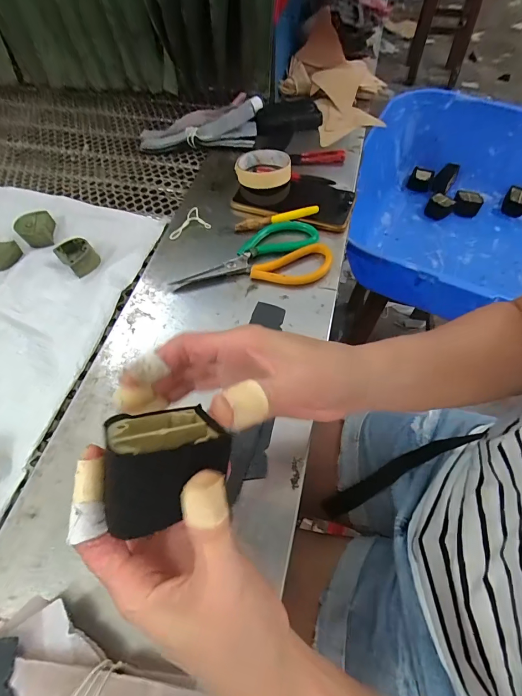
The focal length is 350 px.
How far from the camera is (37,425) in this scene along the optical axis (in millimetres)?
351

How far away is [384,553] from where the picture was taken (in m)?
0.406

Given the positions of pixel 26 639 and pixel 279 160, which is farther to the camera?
pixel 279 160

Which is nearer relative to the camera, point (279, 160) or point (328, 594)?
point (328, 594)

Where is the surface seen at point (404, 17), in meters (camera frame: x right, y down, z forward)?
(0.762, -1.751, 1.872)

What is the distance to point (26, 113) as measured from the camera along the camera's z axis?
674mm

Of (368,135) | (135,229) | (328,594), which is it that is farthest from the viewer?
(368,135)

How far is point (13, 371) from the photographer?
14.82 inches

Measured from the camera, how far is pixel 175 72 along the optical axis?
0.592 metres

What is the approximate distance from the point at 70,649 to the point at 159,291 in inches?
12.75

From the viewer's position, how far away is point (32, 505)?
0.983 feet

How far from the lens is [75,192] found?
1.766ft

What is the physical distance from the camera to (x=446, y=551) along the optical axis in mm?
311

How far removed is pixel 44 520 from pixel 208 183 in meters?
0.465

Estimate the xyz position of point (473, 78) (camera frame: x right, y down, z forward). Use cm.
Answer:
(114.6, -145.4, 190.7)

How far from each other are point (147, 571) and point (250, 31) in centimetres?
68.8

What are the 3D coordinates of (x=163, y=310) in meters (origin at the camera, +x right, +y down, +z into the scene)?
(-0.111, -0.043, 0.403)

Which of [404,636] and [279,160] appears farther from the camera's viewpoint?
[279,160]

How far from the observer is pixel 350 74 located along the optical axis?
616mm

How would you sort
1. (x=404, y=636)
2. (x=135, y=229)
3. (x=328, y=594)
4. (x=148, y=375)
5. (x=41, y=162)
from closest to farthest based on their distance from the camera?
1. (x=148, y=375)
2. (x=404, y=636)
3. (x=328, y=594)
4. (x=135, y=229)
5. (x=41, y=162)

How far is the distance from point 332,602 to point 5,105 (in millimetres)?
992

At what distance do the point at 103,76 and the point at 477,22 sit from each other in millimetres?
2303

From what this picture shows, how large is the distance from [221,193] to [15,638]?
510 millimetres
